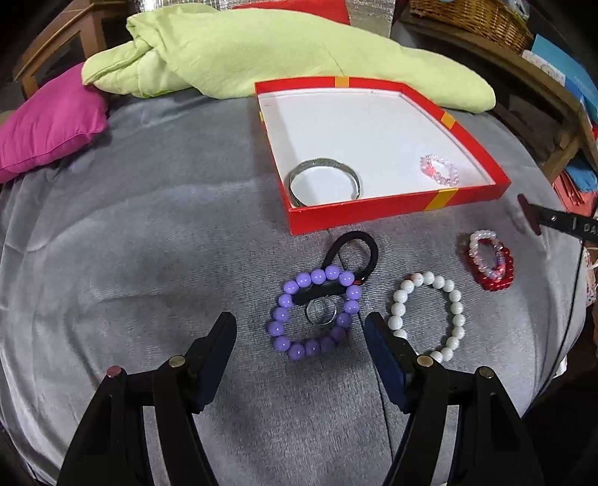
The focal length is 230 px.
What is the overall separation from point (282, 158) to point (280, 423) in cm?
21.9

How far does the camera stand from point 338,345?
0.132m

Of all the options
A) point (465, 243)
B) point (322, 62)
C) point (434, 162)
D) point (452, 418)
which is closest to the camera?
point (452, 418)

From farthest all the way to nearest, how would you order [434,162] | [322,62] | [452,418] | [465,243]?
[322,62] → [434,162] → [465,243] → [452,418]

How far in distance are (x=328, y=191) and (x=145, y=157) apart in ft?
0.797

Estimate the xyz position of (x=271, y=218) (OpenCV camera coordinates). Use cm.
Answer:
(-2.1, -3.0, 18.0)

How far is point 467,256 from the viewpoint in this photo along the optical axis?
0.159m

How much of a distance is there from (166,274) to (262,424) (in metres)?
0.123

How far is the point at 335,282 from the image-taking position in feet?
0.469

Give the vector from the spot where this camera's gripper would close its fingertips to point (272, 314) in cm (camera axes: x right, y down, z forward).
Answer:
(-1.6, 0.2, 1.0)

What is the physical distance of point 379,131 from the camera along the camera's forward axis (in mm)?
236

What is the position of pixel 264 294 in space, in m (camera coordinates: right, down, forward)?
(-0.023, 0.025, 0.147)

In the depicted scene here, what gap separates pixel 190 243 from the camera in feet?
0.545

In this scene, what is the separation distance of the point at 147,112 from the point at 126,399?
1.487 ft

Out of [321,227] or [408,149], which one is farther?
[408,149]

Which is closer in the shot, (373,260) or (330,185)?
(373,260)

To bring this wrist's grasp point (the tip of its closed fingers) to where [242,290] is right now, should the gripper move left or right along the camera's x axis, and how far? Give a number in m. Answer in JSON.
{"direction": "left", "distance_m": 0.037}

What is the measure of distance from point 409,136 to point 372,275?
203mm

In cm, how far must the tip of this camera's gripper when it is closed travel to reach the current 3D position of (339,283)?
3.3

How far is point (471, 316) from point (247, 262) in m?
0.175

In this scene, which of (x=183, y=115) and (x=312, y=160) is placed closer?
(x=312, y=160)

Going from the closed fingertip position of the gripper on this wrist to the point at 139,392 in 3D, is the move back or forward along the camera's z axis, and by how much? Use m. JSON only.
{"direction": "back", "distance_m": 0.073}

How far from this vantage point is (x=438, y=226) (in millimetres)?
173

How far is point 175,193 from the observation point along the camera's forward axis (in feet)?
0.635

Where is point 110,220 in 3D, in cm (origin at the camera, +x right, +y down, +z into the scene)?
(-19.7, -3.8, 17.8)

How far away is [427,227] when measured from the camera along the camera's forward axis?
173 mm

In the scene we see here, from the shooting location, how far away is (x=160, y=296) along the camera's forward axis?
5.62 inches
